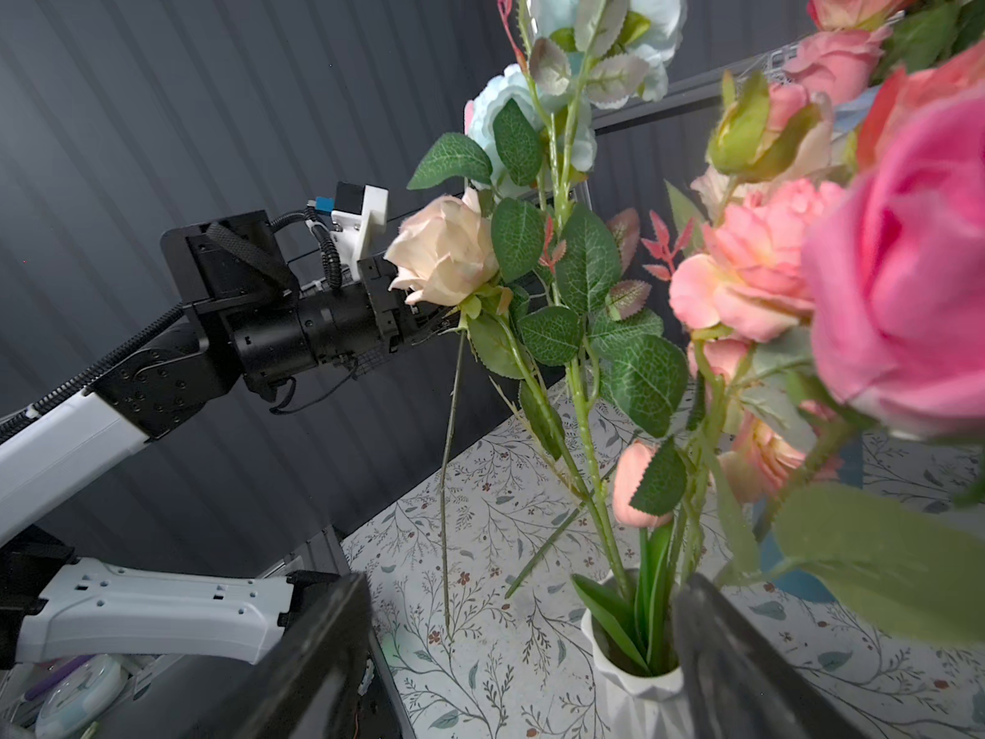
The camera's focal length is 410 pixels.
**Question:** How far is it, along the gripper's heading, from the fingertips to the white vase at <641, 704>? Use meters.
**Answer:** 0.057

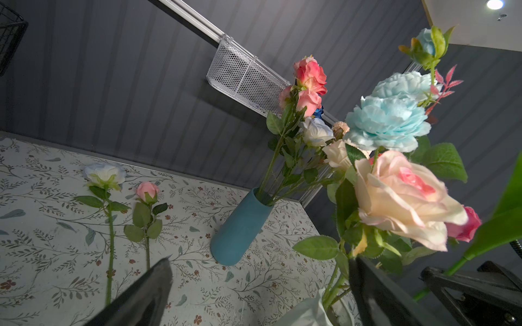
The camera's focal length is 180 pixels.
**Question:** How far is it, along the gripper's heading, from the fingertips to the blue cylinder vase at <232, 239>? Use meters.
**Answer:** 0.279

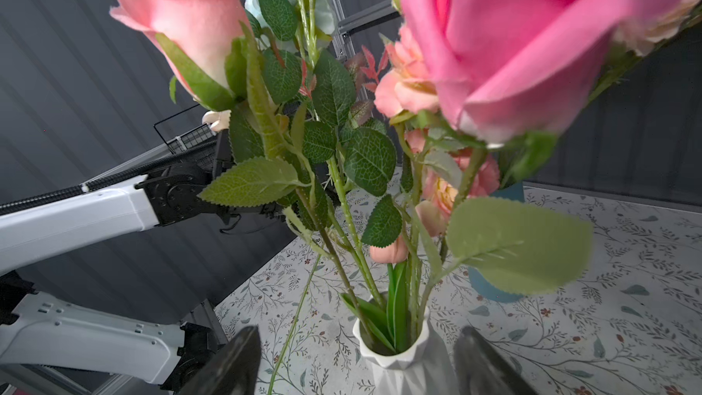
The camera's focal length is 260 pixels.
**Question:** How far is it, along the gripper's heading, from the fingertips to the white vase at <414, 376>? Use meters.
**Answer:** 0.067

